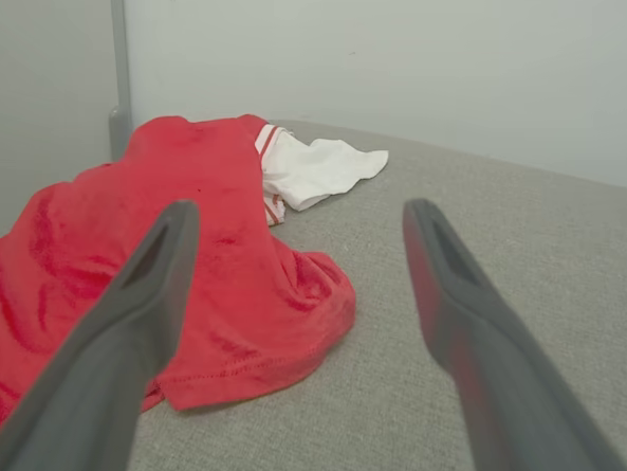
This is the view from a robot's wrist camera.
From where the picture was taken, the point at column 362, row 195 is about 16.9 inches away.
The depth gap between the point at column 481, row 364 and the farther point at column 280, row 139 is 15.7 inches.
The point at column 444, row 82 sits 27.0 inches from the camera.
In camera coordinates, the point at column 623, row 142 has a depth of 25.1 inches.
